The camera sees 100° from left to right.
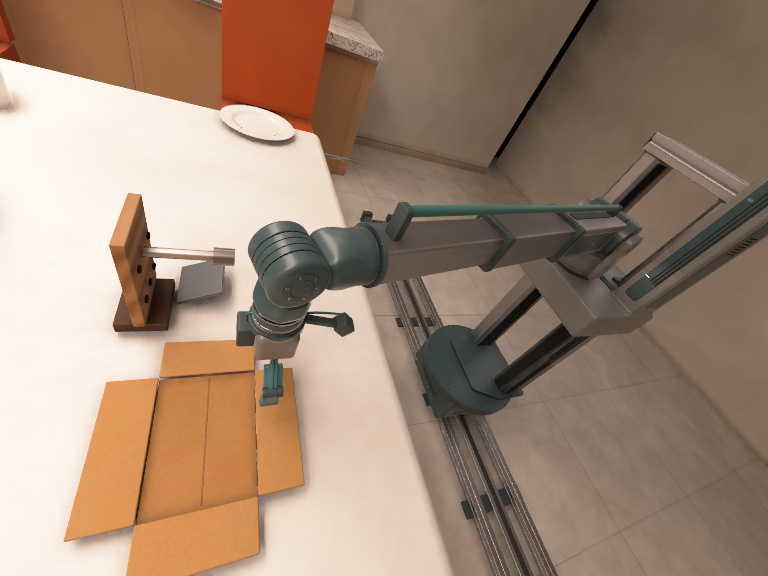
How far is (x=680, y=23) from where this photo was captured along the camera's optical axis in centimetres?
256.4

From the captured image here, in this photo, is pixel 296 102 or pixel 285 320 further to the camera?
pixel 296 102

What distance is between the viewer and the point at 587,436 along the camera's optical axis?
1724 millimetres

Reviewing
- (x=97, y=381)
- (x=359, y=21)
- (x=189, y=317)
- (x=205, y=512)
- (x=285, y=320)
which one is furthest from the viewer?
(x=359, y=21)

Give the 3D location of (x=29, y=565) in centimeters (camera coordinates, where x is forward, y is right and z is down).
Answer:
(32.7, -36.1, 28.3)

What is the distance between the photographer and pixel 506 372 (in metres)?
1.342

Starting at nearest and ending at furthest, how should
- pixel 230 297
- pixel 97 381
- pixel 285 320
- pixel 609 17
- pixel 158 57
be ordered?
pixel 285 320, pixel 97 381, pixel 230 297, pixel 158 57, pixel 609 17

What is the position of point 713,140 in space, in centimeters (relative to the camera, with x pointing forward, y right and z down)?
(236.8, 243.1, -108.8)

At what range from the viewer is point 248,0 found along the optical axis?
146.3cm

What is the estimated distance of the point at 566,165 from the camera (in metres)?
3.403

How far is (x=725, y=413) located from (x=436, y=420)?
2.333 metres

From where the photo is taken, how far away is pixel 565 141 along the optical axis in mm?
3421

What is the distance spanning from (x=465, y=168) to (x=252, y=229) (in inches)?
139.01

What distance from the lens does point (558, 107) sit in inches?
138.06

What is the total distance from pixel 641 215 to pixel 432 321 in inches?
90.08

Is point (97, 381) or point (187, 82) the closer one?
point (97, 381)

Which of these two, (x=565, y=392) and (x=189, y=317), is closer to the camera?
(x=189, y=317)

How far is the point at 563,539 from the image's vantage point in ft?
4.306

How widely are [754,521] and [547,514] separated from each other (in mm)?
1403

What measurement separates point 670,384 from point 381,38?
136.46 inches

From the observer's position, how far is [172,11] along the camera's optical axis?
168.6 cm

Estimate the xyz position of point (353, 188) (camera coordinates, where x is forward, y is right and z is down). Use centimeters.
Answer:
(260.5, -24.8, -80.7)

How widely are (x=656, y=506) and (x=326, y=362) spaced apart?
198.5cm
